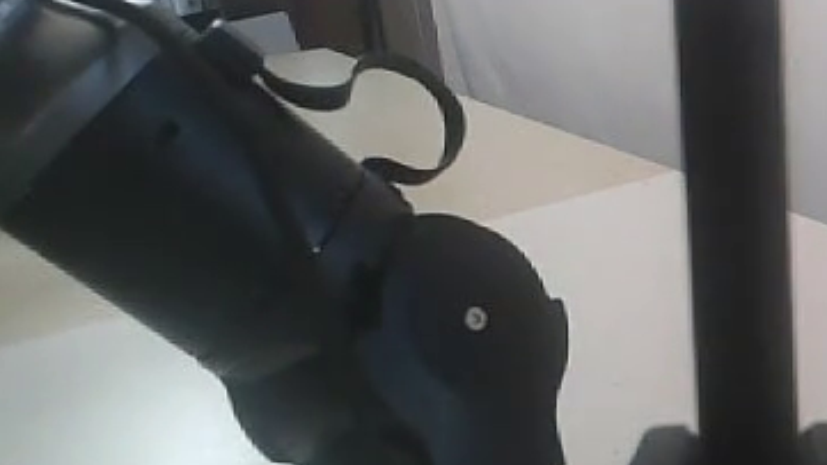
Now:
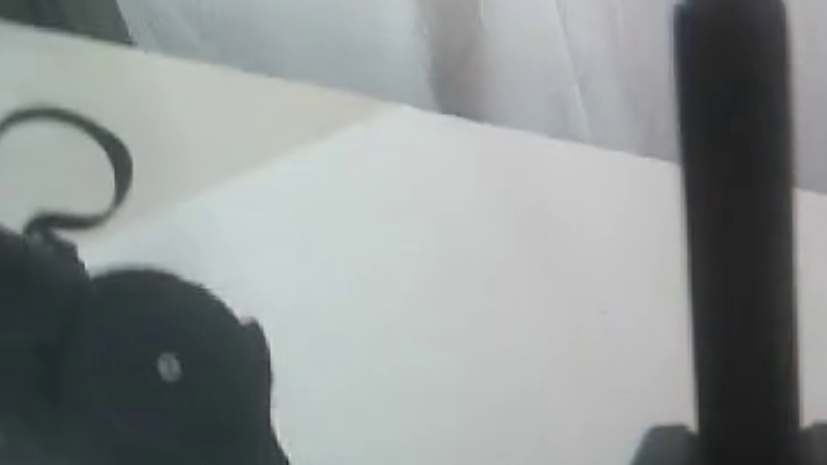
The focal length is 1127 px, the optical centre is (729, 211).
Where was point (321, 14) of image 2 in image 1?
[614, 78]
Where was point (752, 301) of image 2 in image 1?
moved
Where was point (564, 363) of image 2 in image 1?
hidden
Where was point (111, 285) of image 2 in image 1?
[433, 225]
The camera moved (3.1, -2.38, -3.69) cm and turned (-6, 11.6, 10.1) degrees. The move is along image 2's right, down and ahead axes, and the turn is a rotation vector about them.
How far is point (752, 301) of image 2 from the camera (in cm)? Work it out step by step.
Same point in image 1: it moved, so can't triangulate
Estimated depth: about 9.4 cm
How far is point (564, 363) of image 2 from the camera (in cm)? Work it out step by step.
Same point in image 1: hidden, so can't triangulate
Estimated depth: about 70.1 cm
